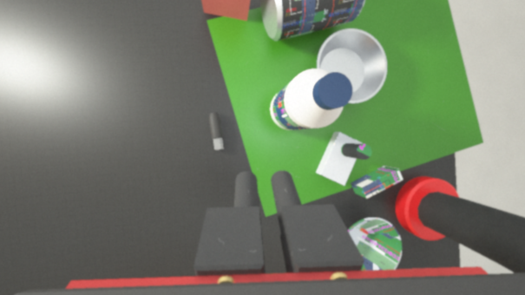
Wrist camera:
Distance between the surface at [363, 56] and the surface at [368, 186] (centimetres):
18.0
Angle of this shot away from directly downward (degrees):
9
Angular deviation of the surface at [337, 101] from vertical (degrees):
90
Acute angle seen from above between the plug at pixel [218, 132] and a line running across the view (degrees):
82
